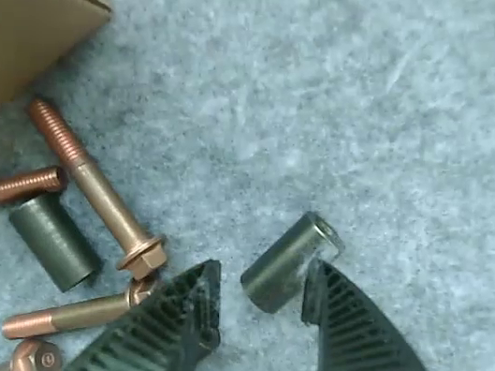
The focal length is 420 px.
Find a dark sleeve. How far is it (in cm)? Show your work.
Pixel: (290, 261)
Edges: (252, 301), (330, 226)
Size in the image = sqrt((330 - 252)**2 + (301 - 226)**2) = 108 px
True size ~ 3.6 cm
Distance = focal length * true size / size in the image = 420 * 3.6 / 108 = 14.0 cm
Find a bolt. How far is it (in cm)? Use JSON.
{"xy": [96, 188], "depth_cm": 15.1}
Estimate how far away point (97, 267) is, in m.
0.157
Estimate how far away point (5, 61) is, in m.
0.131
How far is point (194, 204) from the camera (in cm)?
15.4
